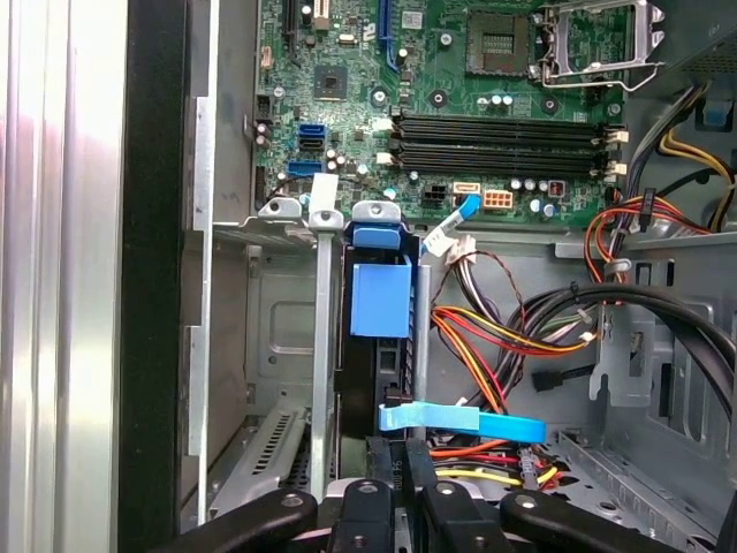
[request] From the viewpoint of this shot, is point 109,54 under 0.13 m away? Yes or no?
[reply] no
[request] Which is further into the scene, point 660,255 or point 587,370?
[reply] point 587,370
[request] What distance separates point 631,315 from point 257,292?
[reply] 0.236 m
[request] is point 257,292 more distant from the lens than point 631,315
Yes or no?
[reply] yes
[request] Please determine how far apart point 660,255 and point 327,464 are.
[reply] 0.221 m
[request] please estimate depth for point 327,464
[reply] 0.169 m
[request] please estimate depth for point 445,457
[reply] 0.164 m
